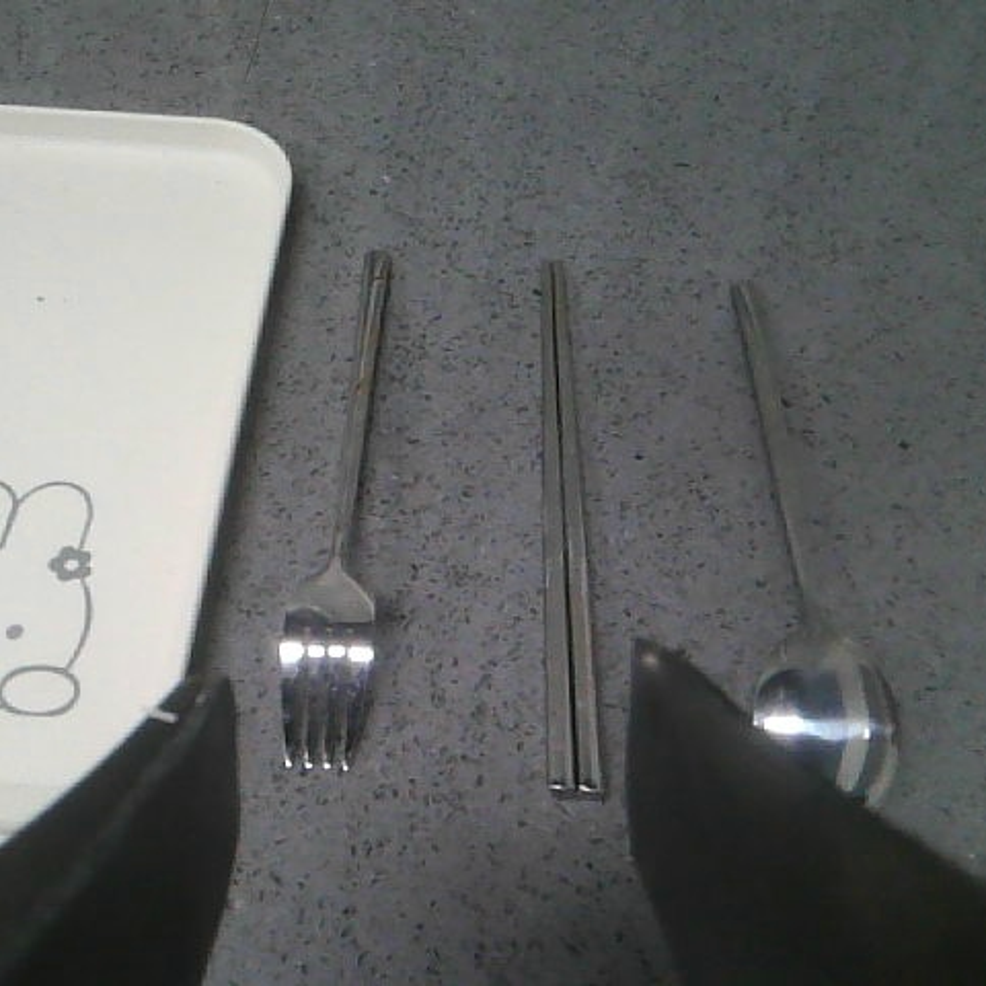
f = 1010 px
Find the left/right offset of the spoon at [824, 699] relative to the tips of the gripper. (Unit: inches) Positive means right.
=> +4.0
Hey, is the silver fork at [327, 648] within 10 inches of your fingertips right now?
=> yes
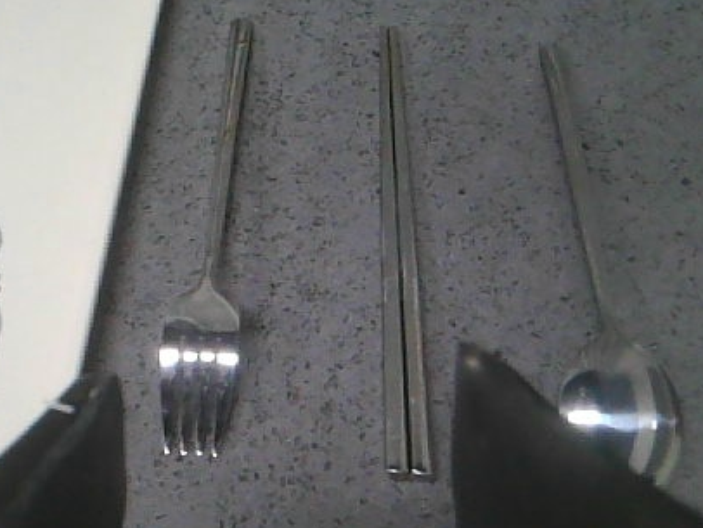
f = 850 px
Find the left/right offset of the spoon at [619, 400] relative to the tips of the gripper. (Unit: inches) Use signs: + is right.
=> +4.0
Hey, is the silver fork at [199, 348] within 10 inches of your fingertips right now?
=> yes
